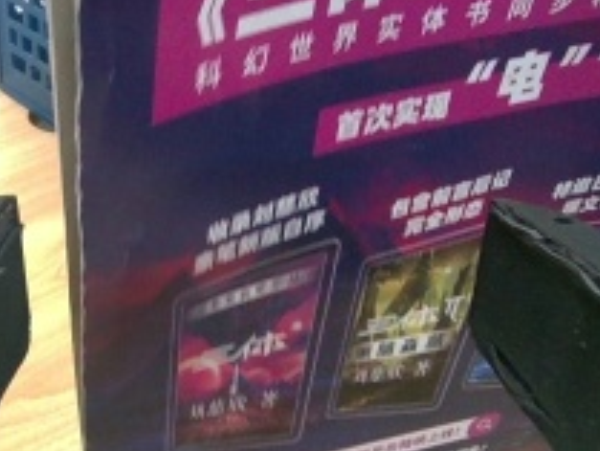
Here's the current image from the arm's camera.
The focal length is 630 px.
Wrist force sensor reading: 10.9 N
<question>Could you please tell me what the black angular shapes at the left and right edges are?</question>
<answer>The gripper's fingers</answer>
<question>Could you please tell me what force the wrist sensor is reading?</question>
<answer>10.9 N</answer>
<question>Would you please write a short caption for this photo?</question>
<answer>A gripper faces a purple poster advertising Chinese science fiction books.</answer>
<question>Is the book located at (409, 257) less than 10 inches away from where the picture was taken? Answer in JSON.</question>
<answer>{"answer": true}</answer>
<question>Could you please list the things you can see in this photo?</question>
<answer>A dark purple printed board with Chinese text and pictures of book covers, black gripper fingers, a wood-look surface and part of a blue item with holes.</answer>
